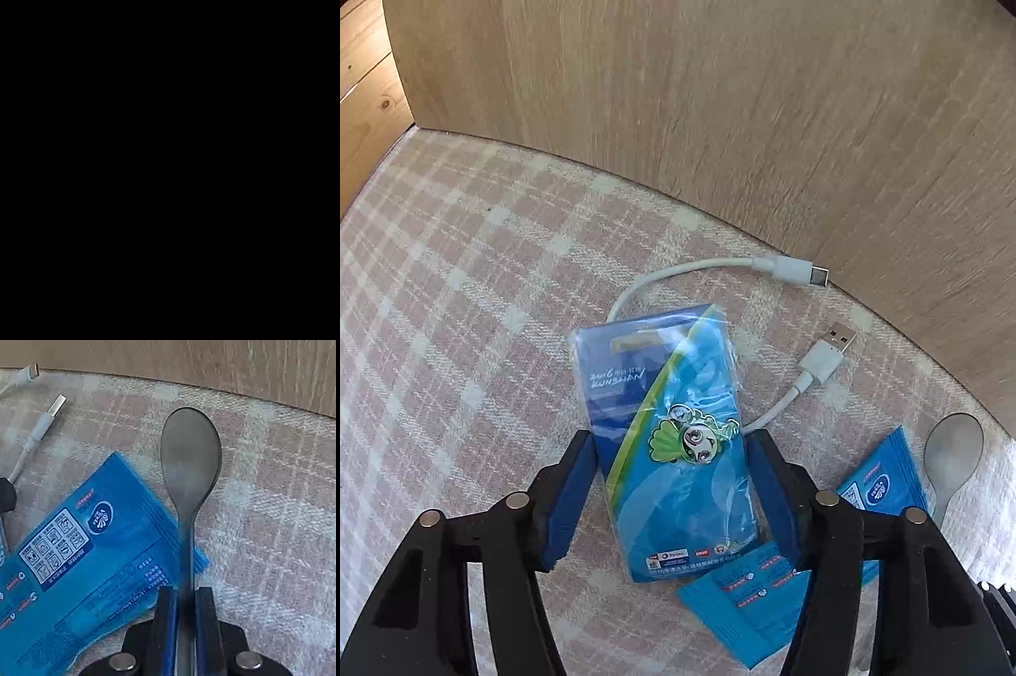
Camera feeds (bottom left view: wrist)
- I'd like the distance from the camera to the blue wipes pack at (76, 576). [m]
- Looks like 0.144 metres.
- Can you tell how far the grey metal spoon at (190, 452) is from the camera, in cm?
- That's 13.7 centimetres.
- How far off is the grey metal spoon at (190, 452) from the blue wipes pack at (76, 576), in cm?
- Straight line: 7.4 centimetres.
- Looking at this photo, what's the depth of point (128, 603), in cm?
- Its depth is about 13.3 centimetres.
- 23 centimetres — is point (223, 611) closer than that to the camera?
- Yes
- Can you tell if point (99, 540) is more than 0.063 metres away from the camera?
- Yes
